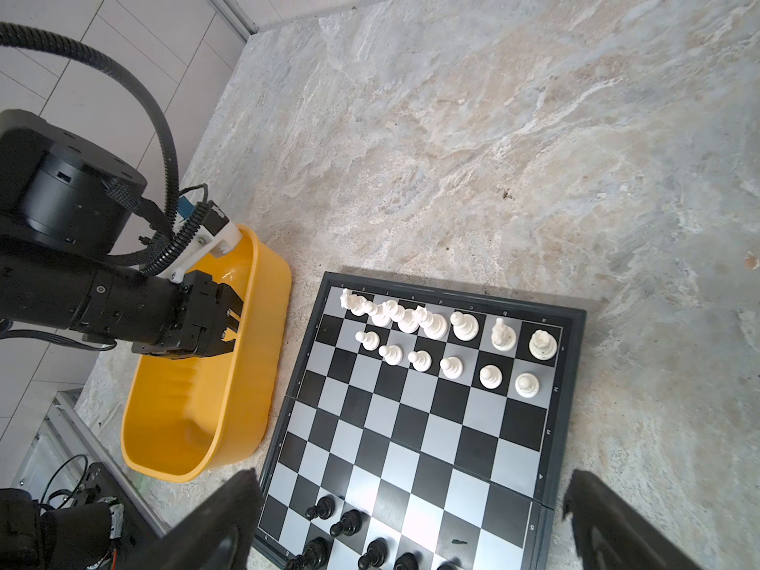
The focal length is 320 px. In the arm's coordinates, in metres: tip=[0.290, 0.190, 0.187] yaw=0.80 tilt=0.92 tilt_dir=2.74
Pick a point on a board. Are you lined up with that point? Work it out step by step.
Board: pixel (425, 450)
Spot straight below the gripper: (501, 459)
Gap right in the picture ~ -0.057 m
Gap up in the picture ~ 0.006 m
Picture right, in the arm's axes = (cos(yaw), sin(yaw)) = (cos(0.80), sin(0.80)) = (0.697, 0.717)
Picture up, in the arm's axes = (-sin(yaw), cos(yaw)) = (-0.717, 0.697)
Move = gap right * picture right + gap up * picture up = -0.057 * (0.697, 0.717) + 0.006 * (-0.717, 0.697) = (-0.044, -0.037) m
Target = tip + move = (0.290, 0.190) + (-0.044, -0.037) = (0.246, 0.153) m
Distance to move = sqrt((-0.044)**2 + (-0.037)**2) = 0.057 m
Lined up (within 0.02 m)? 0.057 >= 0.02, so no
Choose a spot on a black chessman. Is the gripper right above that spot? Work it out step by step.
Black chessman: pixel (375, 547)
Spot straight below the gripper: (501, 459)
Gap right in the picture ~ -0.100 m
Gap up in the picture ~ -0.058 m
Picture right, in the arm's axes = (cos(yaw), sin(yaw)) = (cos(0.80), sin(0.80)) = (0.697, 0.717)
Picture up, in the arm's axes = (-sin(yaw), cos(yaw)) = (-0.717, 0.697)
Move = gap right * picture right + gap up * picture up = -0.100 * (0.697, 0.717) + (-0.058) * (-0.717, 0.697) = (-0.028, -0.112) m
Target = tip + move = (0.290, 0.190) + (-0.028, -0.112) = (0.262, 0.078) m
Distance to move = sqrt((-0.028)**2 + (-0.112)**2) = 0.115 m
Lined up (within 0.02 m)? 0.115 >= 0.02, so no
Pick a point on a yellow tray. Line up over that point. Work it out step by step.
Yellow tray: pixel (197, 402)
Spot straight below the gripper: (501, 459)
Gap right in the picture ~ -0.363 m
Gap up in the picture ~ 0.056 m
Picture right, in the arm's axes = (cos(yaw), sin(yaw)) = (cos(0.80), sin(0.80)) = (0.697, 0.717)
Picture up, in the arm's axes = (-sin(yaw), cos(yaw)) = (-0.717, 0.697)
Move = gap right * picture right + gap up * picture up = -0.363 * (0.697, 0.717) + 0.056 * (-0.717, 0.697) = (-0.293, -0.221) m
Target = tip + move = (0.290, 0.190) + (-0.293, -0.221) = (-0.003, -0.031) m
Distance to move = sqrt((-0.293)**2 + (-0.221)**2) = 0.367 m
Lined up before the move (within 0.02 m)? 0.367 >= 0.02, so no
